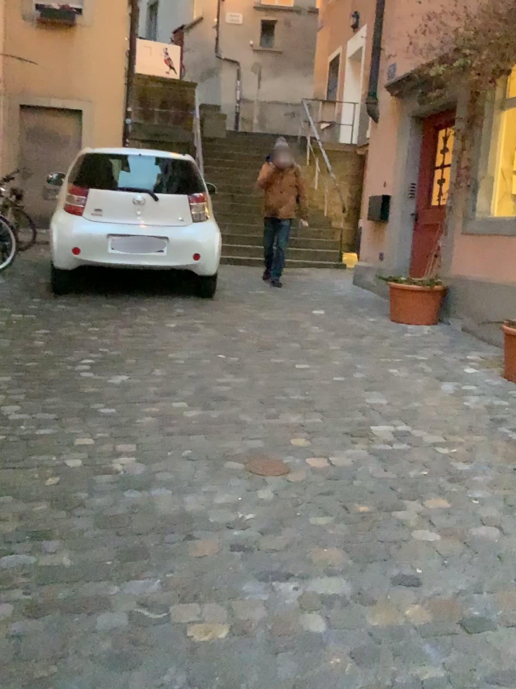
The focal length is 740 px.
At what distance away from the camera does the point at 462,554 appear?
261 centimetres

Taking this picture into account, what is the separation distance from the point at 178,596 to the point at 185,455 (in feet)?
3.75

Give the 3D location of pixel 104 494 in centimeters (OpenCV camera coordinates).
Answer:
(-60, 59, 291)

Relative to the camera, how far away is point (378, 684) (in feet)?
6.32

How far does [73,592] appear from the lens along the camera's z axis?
2.23 metres

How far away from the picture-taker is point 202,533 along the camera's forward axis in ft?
8.70

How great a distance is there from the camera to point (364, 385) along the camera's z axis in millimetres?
4611

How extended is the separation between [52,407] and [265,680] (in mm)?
2330

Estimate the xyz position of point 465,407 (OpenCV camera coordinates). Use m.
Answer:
(1.19, 0.36, 4.32)

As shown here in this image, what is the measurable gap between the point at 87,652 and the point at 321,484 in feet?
4.55

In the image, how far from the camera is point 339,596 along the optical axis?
7.56ft

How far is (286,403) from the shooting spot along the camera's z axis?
4.19 metres

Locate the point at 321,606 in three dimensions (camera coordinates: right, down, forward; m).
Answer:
(0.19, 0.78, 2.24)

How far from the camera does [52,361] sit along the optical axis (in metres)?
4.72

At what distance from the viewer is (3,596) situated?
2.20 m
